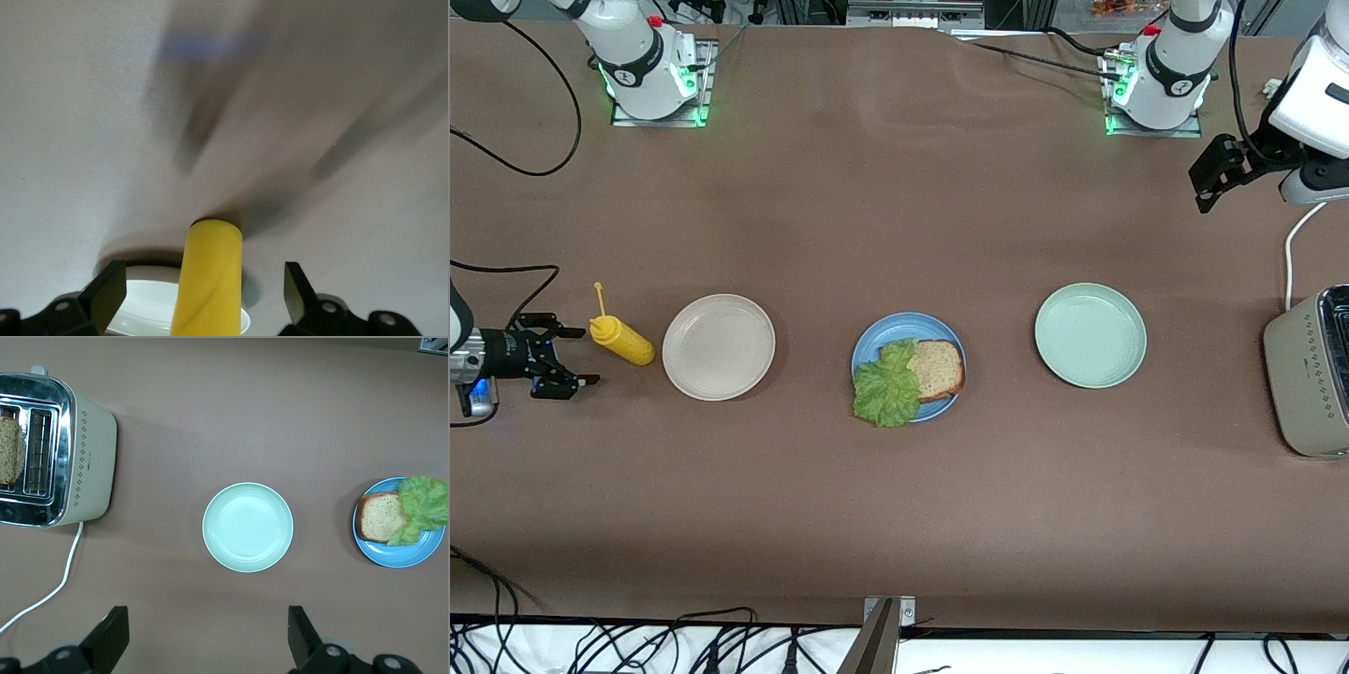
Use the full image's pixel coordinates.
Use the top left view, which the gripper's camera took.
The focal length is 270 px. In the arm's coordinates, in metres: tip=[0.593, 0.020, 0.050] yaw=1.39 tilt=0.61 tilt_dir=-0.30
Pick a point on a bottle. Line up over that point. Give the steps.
Bottle: pixel (208, 280)
Where the gripper would land: (215, 200)
Offset right in the image ≈ -0.001 m
Offset up in the image ≈ -0.026 m
Image right, in the arm's axes = (cos(yaw), sin(yaw)) = (cos(1.39), sin(1.39)) = (0.180, 0.984)
Image up, in the arm's axes = (-sin(yaw), cos(yaw)) = (-0.984, 0.180)
Move = offset right * image right + offset up * image up = -0.001 * (0.180, 0.984) + (-0.026) * (-0.984, 0.180) = (0.025, -0.006) m
Goal = tip + move = (0.593, 0.020) + (0.025, -0.006) = (0.618, 0.014) m
Distance to move = sqrt(0.025^2 + (-0.006)^2) = 0.026 m
Lined up before moving (within 0.02 m)? 0.026 >= 0.02, so no
